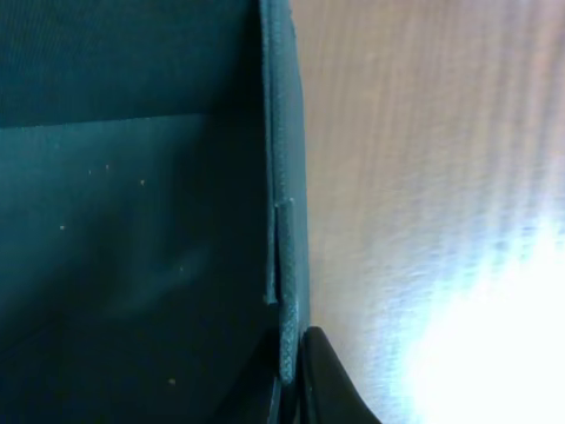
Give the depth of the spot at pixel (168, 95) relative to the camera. About 146mm
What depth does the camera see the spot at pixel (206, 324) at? About 147mm
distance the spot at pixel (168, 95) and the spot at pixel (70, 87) About 36mm
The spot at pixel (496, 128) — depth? About 151mm
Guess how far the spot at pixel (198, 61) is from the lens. About 126mm
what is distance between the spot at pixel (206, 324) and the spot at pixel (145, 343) About 26mm
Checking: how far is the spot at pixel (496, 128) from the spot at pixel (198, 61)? About 117mm
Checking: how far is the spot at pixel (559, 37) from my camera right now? About 154mm
